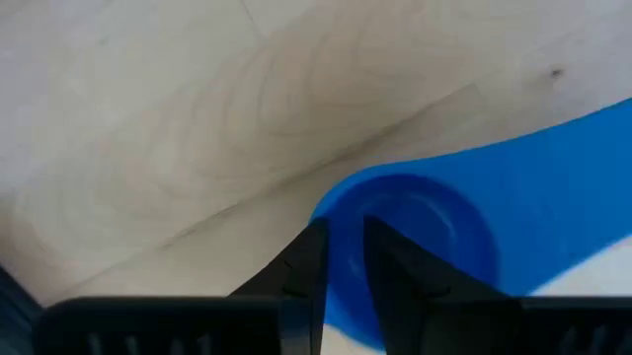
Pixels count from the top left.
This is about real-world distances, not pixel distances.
Please determine how far apart the spot at x=615, y=266 and the spot at x=5, y=228 are. Reply in plain English.
Roughly 24.8 centimeters.

Is the spot at x=615, y=266 nearer the camera than the spot at x=285, y=35 is? Reply YES or NO.
NO

How much distance separates the camera from the spot at x=150, y=216? Reply in plain English.
The depth is 12.4 centimeters.

What's the range from the camera to the spot at x=236, y=72? Reply in plain English.
Maybe 10.7 centimeters.

